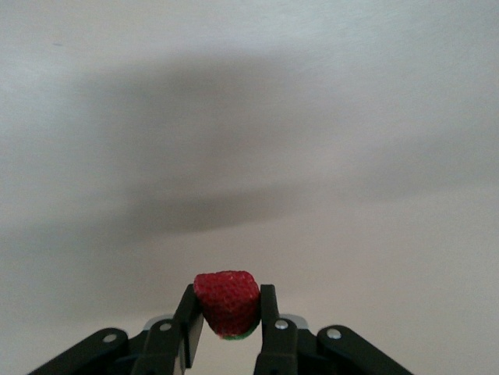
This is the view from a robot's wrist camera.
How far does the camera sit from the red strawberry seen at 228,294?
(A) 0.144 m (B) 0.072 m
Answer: A
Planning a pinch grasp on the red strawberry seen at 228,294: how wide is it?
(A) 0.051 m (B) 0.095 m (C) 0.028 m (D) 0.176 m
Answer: C
